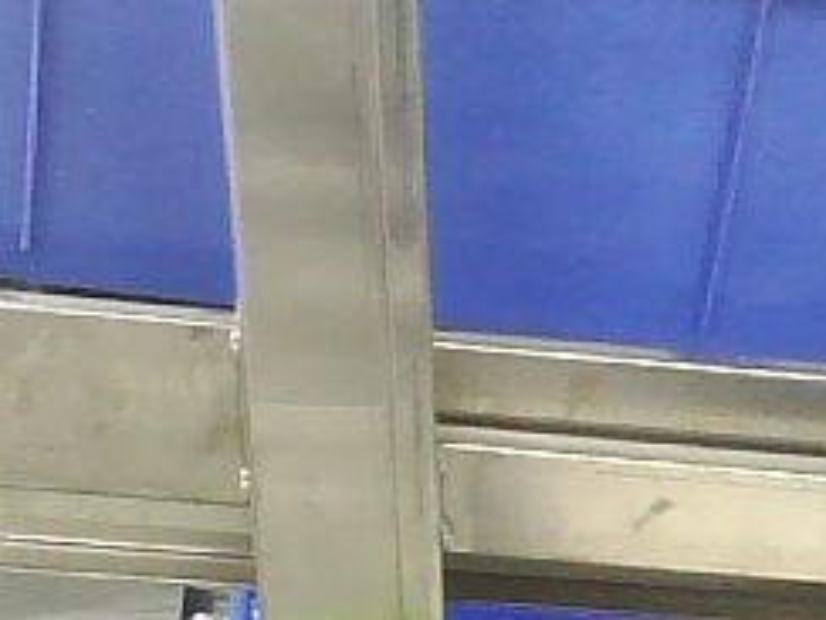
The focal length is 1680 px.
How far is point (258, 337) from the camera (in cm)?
54.5
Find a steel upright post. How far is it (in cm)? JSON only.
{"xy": [323, 320], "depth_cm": 54.4}
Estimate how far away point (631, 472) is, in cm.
57.9
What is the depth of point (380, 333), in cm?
54.8
